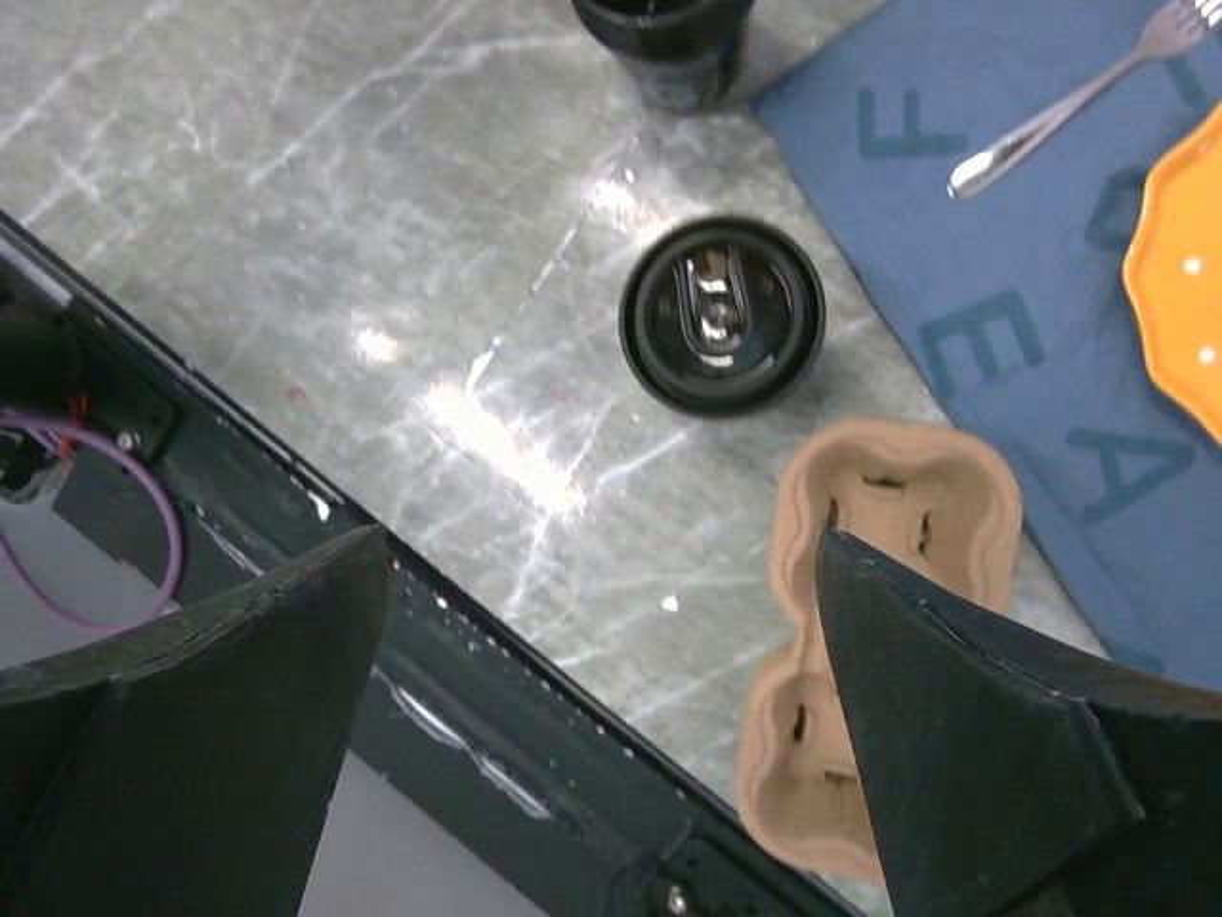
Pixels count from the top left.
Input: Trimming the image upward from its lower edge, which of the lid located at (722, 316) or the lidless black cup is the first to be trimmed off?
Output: The lid
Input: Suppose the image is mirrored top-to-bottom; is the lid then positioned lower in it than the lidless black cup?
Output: No
